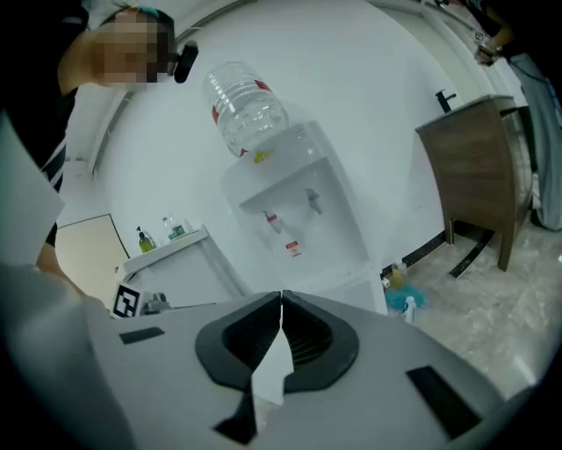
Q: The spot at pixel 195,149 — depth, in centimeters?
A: Approx. 65.1 centimeters.
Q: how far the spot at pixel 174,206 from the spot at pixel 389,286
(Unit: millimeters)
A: Approx. 1429 millimeters.
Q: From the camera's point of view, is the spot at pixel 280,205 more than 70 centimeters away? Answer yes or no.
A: No.
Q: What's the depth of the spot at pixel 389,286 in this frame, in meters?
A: Approx. 0.584 meters.
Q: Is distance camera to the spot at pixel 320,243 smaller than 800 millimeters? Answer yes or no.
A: Yes.
